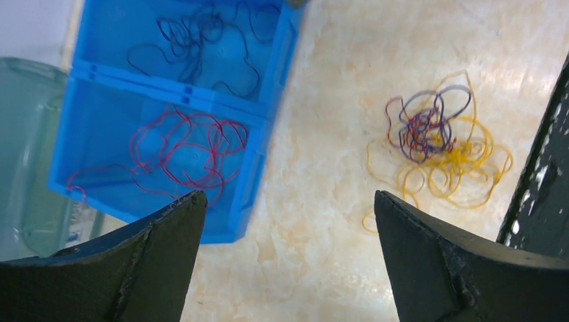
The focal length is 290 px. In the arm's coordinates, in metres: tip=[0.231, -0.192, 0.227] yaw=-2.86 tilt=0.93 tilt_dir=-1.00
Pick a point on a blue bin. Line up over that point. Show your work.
Blue bin: at (206, 49)
Going straight down, the gripper lands at: (353, 179)
Error right in the picture ≈ -0.202 m
Error up in the picture ≈ 0.179 m
Picture right, in the arm's axes = (cos(yaw), sin(yaw)) = (cos(-2.86), sin(-2.86)) = (-0.961, -0.278)
Picture up, in the arm's axes = (-sin(yaw), cos(yaw)) = (0.278, -0.961)
Move = error right · picture right + error up · picture up = -0.202 · (-0.961, -0.278) + 0.179 · (0.278, -0.961) = (0.244, -0.116) m
Target = tip + move = (0.231, -0.192) + (0.244, -0.116) = (0.475, -0.308) m
Distance to move = √(0.244² + (-0.116)²) = 0.270 m
Lined up before the move (within 0.02 m)? 0.270 ≥ 0.02, so no
